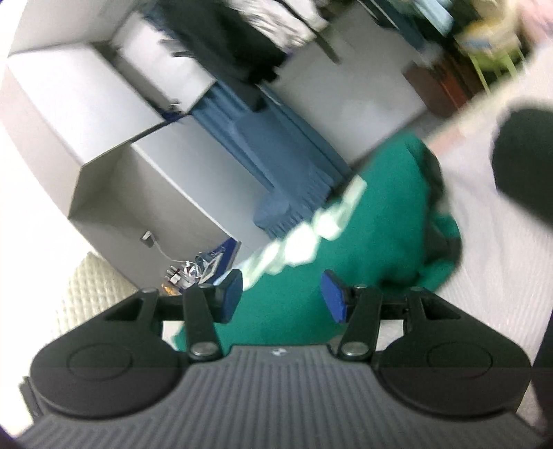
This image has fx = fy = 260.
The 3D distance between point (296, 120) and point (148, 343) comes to 157.5 cm.
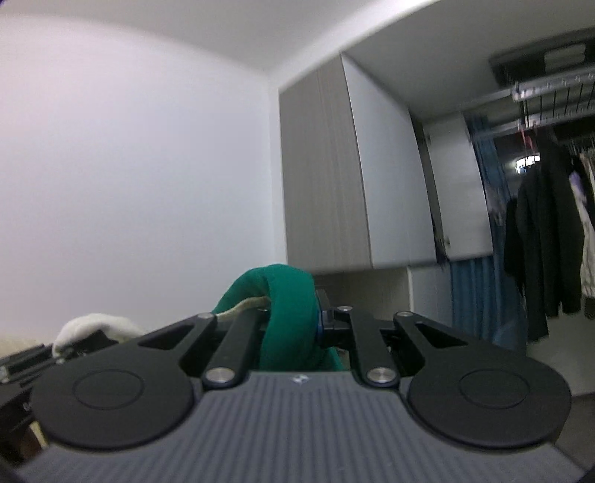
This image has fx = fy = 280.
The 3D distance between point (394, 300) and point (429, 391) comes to 137.5 cm.
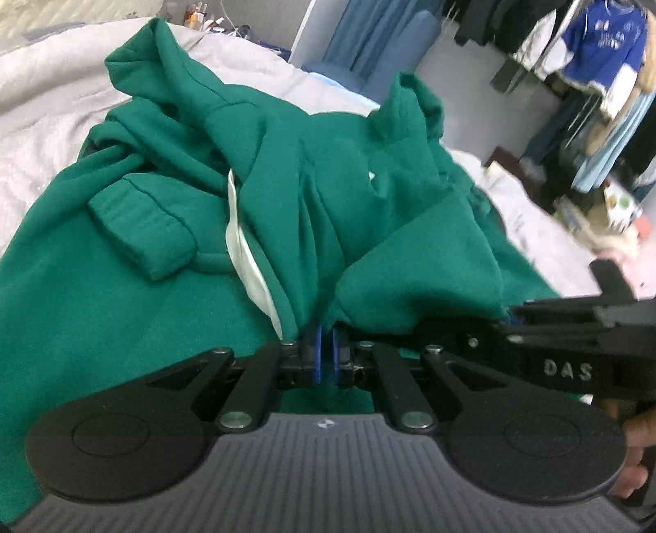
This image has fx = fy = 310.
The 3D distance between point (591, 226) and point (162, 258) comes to 183.3 cm.
